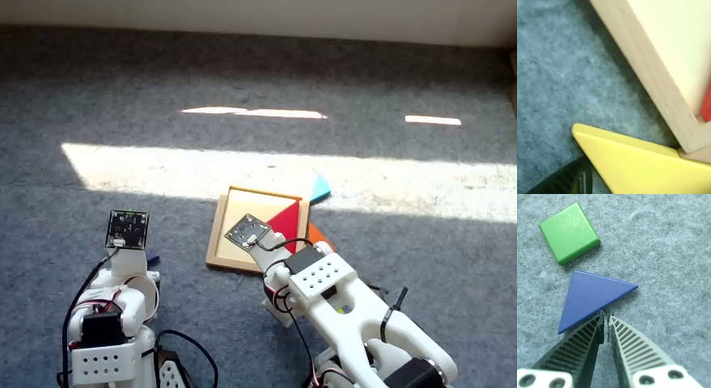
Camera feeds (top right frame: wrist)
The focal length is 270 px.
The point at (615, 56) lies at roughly 100 millimetres from the camera.
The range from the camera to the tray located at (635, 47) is 90 millimetres.
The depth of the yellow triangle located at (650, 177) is 107 millimetres.
